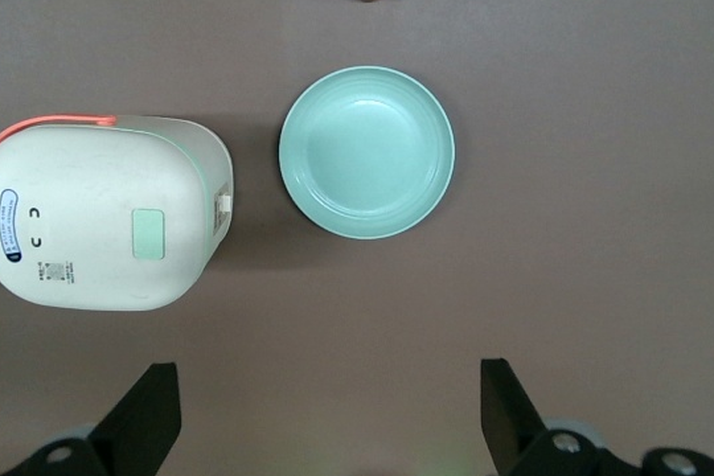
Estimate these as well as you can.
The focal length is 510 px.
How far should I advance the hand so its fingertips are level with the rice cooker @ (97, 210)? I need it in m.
0.265 m
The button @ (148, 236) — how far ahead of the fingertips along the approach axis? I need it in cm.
26.8 cm
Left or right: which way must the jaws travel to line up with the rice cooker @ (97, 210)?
left
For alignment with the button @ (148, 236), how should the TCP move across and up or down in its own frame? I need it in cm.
left 17.5 cm and down 2.9 cm
